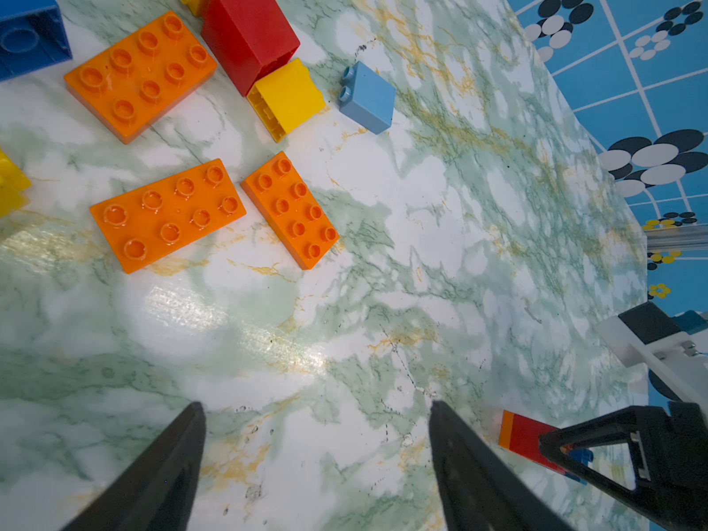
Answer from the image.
The depth at the pale blue brick at pixel (367, 95) is 8 inches.
Along its own axes, the gripper should go toward the small yellow brick at pixel (286, 98) by 1 inch to the left and 3 inches up.
Depth-wise, along the approach, the loose red brick at pixel (248, 39) lies in front of the fingers by 5 inches.
The distance separating the loose orange plate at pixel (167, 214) from the fingertips is 4 inches.
With respect to the gripper tips, the lateral displacement of the loose blue brick at pixel (11, 36) is 5 inches to the left.
In the plane perpendicular to the gripper's axis, the tool must move to align with the pale blue brick at pixel (367, 95) by 2 inches to the right and 3 inches up.
